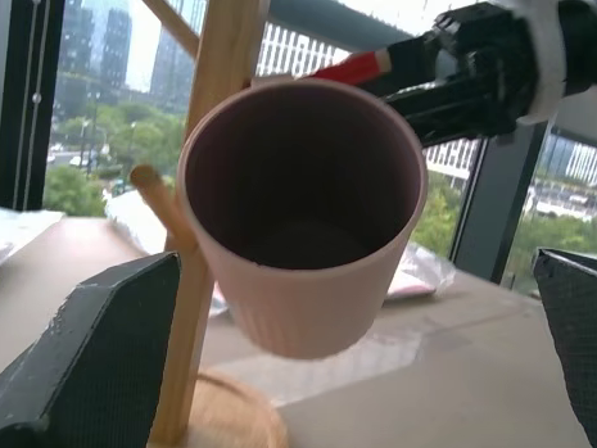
How far away does the mug at 301,229 sit from the point where this was shot? Tell me briefly.

21.2 centimetres.

How far away does point 460,303 sit from the point where this was shot? Tell me briefly.

60.3 centimetres.

How far away does point 285,380 sit from the point where this was shot? Tell me briefly.

34.0 centimetres.

How far away does point 129,446 sit from the point where this was shot? Tell me briefly.

7.4 centimetres.

How far away does point 111,446 sit from the point where this was shot? Tell me briefly.

6.8 centimetres.

How far away does point 518,107 sit from the point where this was shot? Tell me briefly.

22.8 centimetres.

Guess how far point 195,321 is from the lens. Tell me briefly.

Roughly 23.1 centimetres from the viewpoint.

